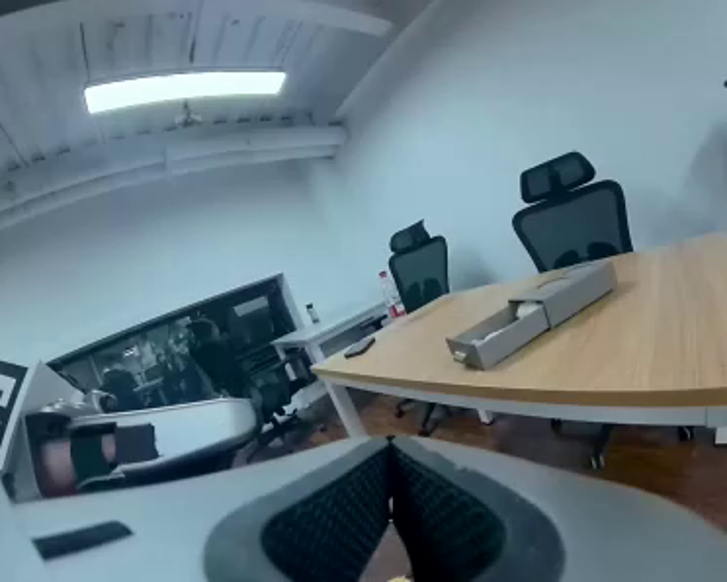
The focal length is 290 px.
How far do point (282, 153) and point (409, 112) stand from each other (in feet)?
4.213

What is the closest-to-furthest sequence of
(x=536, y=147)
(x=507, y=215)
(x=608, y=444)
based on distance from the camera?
(x=608, y=444) < (x=536, y=147) < (x=507, y=215)

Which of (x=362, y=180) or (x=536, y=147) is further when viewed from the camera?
(x=362, y=180)

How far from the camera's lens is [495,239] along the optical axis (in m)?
1.980

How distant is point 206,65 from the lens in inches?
75.23

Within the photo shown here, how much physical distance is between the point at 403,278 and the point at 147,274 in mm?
2442

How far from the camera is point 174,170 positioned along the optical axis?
215.5 cm

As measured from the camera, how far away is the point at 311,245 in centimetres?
329.5

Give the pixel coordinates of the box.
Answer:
[530,311]

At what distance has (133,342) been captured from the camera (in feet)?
8.237

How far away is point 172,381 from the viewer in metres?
2.632

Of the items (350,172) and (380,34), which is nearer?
(380,34)

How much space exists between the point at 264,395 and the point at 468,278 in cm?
177.7

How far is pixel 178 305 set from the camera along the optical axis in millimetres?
2673

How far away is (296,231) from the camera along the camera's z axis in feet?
10.617

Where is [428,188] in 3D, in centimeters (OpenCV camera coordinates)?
(52.3, -83.8, 228.6)

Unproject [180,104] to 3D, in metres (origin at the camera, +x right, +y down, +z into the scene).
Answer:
(-1.654, -1.655, 2.192)

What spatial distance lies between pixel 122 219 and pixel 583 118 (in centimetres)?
383.3
